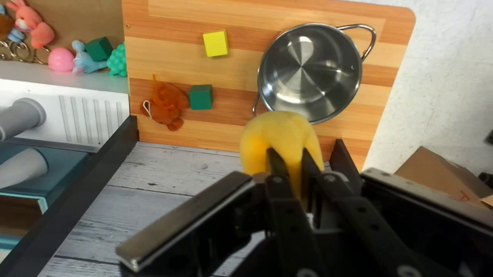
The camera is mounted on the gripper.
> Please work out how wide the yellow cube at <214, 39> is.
Around 1.2 in across.
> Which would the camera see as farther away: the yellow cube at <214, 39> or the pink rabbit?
Farther: the pink rabbit
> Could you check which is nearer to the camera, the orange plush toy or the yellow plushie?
The closer one is the yellow plushie.
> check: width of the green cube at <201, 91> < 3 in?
Yes.
